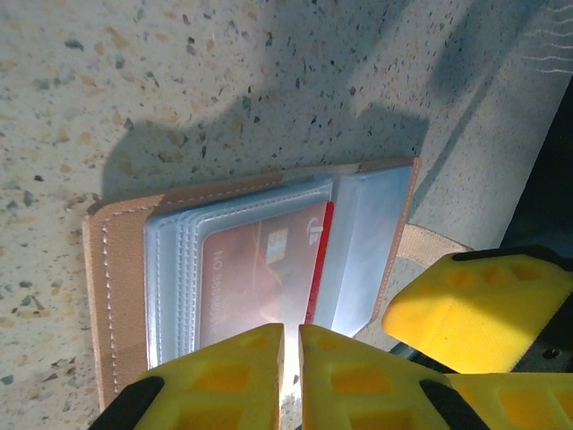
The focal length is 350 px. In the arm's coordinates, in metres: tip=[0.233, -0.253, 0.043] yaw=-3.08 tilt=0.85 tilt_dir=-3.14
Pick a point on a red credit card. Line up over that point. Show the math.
Red credit card: at (260, 264)
Spot straight below the gripper: (239, 305)
Offset right in the image ≈ 0.009 m
Offset up in the image ≈ 0.010 m
Image right, in the arm's axes = (cos(yaw), sin(yaw)) = (cos(-3.08), sin(-3.08)) = (-0.998, -0.062)
Image up, in the arm's axes = (-sin(yaw), cos(yaw)) = (0.062, -0.998)
Move = offset right × image right + offset up × image up = 0.009 × (-0.998, -0.062) + 0.010 × (0.062, -0.998) = (-0.008, -0.011) m
New position = tip + move = (0.233, -0.253) + (-0.008, -0.011) = (0.225, -0.264) m
Distance to move = √((-0.008)² + (-0.011)²) = 0.014 m
Lined up to begin with (within 0.02 m)? 0.014 < 0.02, so yes
